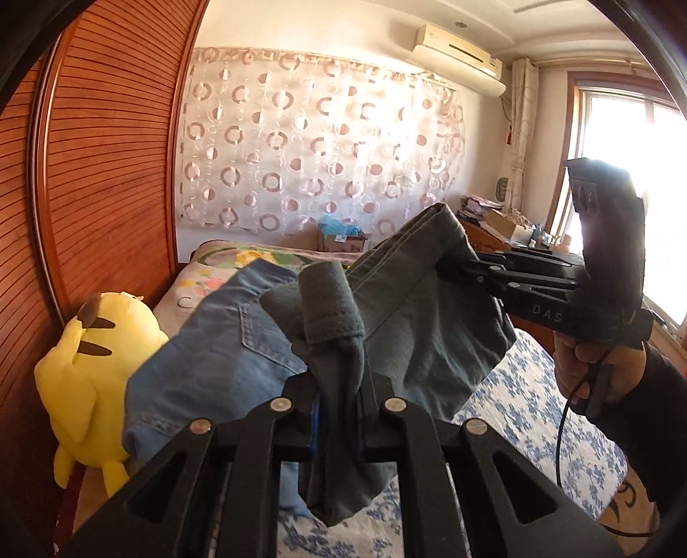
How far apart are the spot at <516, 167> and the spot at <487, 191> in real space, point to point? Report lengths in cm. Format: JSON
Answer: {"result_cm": 45.8}
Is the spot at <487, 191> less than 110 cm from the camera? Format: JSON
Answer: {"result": false}
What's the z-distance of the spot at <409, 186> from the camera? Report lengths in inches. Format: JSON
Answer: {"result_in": 78.8}
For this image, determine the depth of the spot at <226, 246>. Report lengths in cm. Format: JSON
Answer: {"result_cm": 124.5}
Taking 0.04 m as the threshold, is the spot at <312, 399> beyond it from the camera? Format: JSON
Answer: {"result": true}
